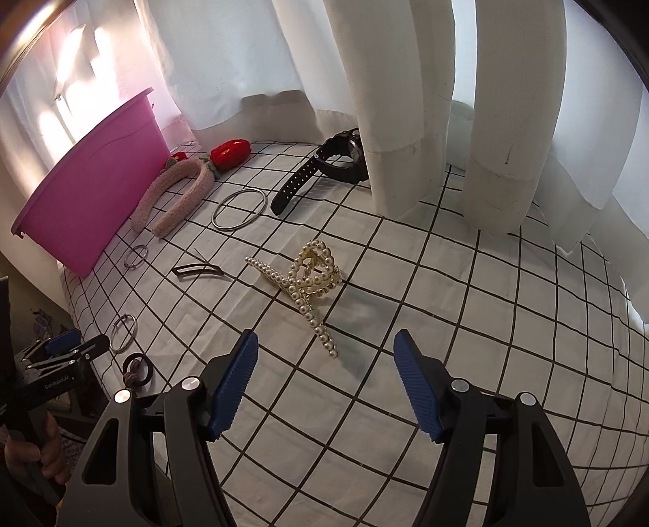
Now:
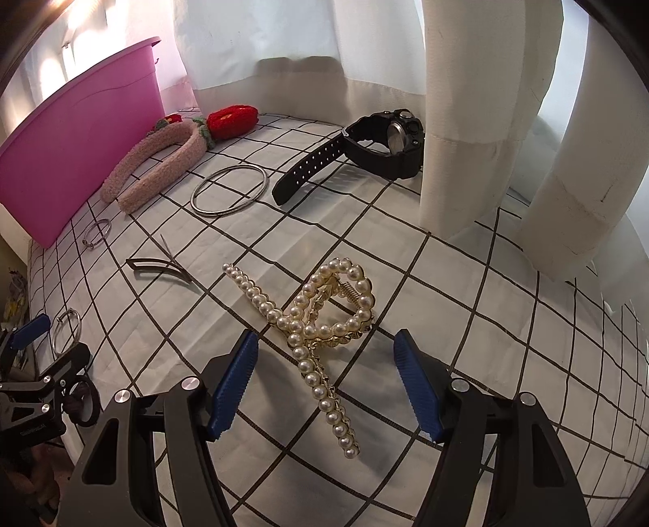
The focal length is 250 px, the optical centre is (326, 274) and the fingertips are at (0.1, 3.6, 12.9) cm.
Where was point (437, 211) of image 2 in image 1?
[382, 201]
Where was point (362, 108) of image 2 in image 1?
[329, 129]
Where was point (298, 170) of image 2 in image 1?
[287, 188]
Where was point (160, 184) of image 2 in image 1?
[184, 212]
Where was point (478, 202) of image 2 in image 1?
[416, 187]
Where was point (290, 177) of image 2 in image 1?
[281, 194]
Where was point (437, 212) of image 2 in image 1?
[382, 201]
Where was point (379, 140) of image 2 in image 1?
[344, 153]
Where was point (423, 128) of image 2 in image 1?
[362, 144]
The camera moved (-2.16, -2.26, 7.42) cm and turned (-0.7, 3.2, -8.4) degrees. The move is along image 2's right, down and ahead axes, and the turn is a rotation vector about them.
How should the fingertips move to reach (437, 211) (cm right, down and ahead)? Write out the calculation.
In image 1: (382, 201)
Lens distortion: too large to triangulate
Depth by eye ≈ 14.5 cm
Right of the camera ≈ 7.1 cm
Down from the camera ≈ -4.1 cm
Offset = (right, down, depth) − fingertips = (7.1, -4.1, 14.5) − (0.1, 3.6, 12.9) = (7.0, -7.7, 1.6) cm
If I closed now, would that point be between the fingertips? no
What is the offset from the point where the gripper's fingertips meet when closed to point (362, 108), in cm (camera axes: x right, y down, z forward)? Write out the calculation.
In image 1: (329, 129)
Lens distortion: too large to triangulate
Depth by eye ≈ 21.7 cm
Right of the camera ≈ 3.7 cm
Down from the camera ≈ -17.3 cm
Offset = (right, down, depth) − fingertips = (3.7, -17.3, 21.7) − (0.1, 3.6, 12.9) = (3.6, -20.9, 8.8) cm
If I closed now, would that point be between the fingertips? no
